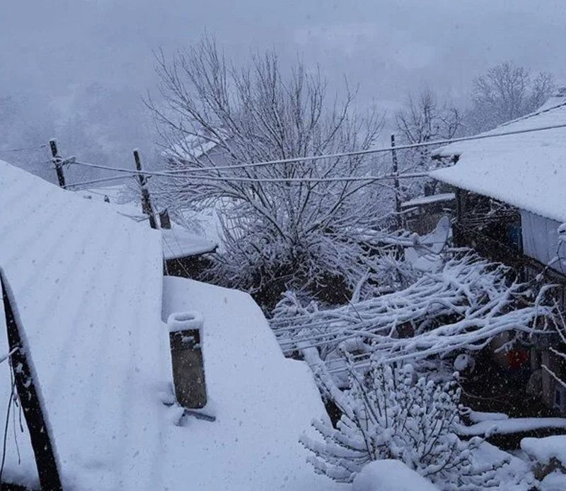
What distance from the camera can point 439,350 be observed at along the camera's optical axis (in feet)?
27.4

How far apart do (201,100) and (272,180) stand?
272 inches

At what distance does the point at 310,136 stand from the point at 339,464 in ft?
37.8

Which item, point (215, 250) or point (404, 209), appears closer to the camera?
point (215, 250)

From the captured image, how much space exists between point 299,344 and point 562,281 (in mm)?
4628

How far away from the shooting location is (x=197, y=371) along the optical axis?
4430mm

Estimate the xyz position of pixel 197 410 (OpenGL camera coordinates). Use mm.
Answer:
(-721, -1397, -4555)

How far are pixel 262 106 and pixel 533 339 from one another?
8.87 m

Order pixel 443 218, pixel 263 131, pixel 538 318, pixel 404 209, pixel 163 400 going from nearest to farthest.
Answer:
pixel 163 400, pixel 538 318, pixel 263 131, pixel 443 218, pixel 404 209

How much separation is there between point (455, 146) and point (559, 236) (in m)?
7.41

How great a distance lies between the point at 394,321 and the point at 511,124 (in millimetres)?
7434

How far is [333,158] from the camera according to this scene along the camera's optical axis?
15.7m

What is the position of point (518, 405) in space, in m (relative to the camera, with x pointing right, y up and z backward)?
(5.00, -3.39, -11.46)

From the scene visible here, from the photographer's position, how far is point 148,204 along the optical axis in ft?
38.5

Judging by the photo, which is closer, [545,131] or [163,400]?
[163,400]

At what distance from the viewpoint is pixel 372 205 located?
53.6 feet

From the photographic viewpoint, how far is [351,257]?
15422 millimetres

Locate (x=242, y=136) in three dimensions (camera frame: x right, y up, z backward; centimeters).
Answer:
(-111, 299, -1472)

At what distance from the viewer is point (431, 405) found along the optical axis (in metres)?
4.97

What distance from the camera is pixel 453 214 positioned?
17516 millimetres

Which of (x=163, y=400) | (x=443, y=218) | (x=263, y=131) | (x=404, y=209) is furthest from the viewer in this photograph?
(x=404, y=209)

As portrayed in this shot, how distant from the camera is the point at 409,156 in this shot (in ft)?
121

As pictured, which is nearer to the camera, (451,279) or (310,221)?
(451,279)
